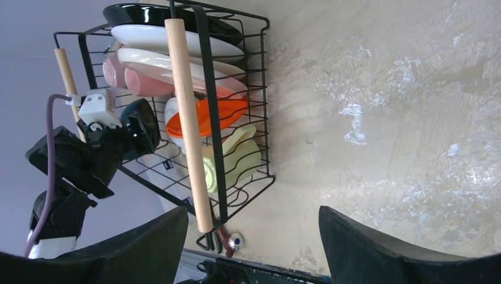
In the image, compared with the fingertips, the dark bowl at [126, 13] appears higher.
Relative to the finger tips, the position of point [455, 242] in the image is lower.
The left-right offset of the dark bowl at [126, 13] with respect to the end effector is 15.4 cm left.
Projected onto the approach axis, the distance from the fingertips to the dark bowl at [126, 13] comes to 25.9 cm.
